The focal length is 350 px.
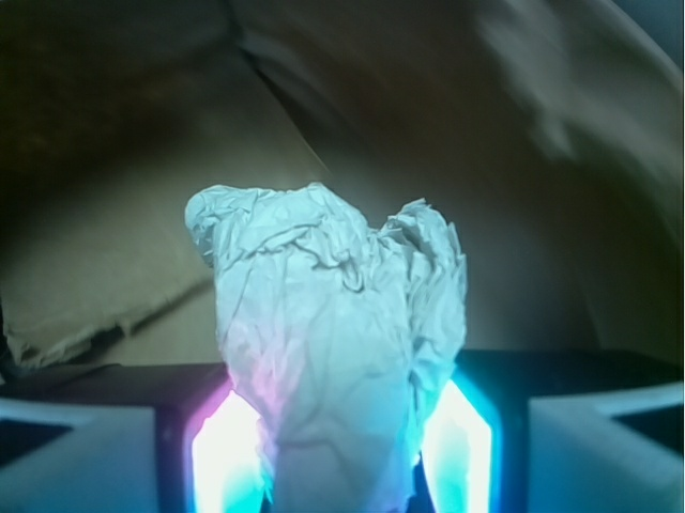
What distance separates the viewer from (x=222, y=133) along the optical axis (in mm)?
168

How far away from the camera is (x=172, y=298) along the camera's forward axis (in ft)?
0.482

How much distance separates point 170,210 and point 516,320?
154 mm

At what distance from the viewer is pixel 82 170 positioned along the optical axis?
164 millimetres

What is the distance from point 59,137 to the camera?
0.512 feet

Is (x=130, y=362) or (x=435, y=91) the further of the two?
(x=130, y=362)

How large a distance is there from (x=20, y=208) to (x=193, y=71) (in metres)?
0.107

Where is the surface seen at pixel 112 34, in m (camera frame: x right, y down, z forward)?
(-0.088, -0.095, 0.136)

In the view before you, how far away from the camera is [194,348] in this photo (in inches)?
5.70

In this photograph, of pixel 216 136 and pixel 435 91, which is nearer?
pixel 435 91

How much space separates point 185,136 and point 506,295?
0.525ft

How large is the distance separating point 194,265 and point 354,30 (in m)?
0.110

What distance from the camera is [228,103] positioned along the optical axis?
0.566ft

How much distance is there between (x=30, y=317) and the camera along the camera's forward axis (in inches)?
5.51

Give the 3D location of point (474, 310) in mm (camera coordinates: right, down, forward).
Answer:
(61, 20, 143)

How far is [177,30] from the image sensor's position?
0.475 feet

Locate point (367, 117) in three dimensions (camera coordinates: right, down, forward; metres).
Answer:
(0.018, -0.061, 0.147)

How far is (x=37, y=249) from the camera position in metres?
0.153

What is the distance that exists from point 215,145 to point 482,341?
14.7cm

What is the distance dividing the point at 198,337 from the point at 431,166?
0.117 m

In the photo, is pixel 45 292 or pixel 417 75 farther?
pixel 45 292
